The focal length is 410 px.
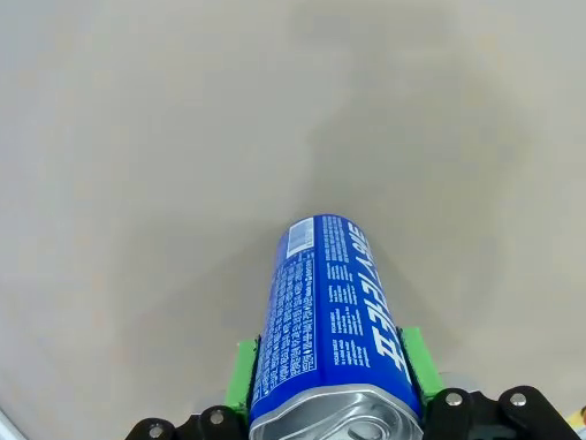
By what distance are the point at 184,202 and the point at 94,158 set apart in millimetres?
64

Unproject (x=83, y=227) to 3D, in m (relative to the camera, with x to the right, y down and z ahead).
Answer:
(-0.136, 0.004, 0.247)

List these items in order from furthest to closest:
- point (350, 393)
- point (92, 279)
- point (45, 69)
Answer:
point (92, 279), point (45, 69), point (350, 393)

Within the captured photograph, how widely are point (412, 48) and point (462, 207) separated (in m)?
0.094

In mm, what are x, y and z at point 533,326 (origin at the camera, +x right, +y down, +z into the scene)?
(162, 71, 243)

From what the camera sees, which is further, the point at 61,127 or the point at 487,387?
the point at 487,387

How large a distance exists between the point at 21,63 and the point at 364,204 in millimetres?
237

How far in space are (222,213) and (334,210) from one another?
64mm

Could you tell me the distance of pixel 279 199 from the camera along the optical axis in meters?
0.232

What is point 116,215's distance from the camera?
0.795 feet

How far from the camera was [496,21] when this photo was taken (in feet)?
0.633

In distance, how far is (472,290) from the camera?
0.239 metres

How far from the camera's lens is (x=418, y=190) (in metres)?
0.224

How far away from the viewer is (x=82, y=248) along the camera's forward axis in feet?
0.823

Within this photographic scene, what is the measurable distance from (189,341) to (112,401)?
0.328ft

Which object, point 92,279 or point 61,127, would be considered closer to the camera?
point 61,127

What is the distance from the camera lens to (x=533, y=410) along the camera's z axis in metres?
0.098

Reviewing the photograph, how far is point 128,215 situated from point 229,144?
0.078m

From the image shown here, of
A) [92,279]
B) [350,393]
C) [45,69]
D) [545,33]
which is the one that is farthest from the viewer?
[92,279]

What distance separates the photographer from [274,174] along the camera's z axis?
0.748 feet

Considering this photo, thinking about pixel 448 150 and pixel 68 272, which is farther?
pixel 68 272

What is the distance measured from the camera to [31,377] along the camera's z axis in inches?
11.46

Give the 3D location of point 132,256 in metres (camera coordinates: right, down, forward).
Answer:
(-0.101, 0.022, 0.249)
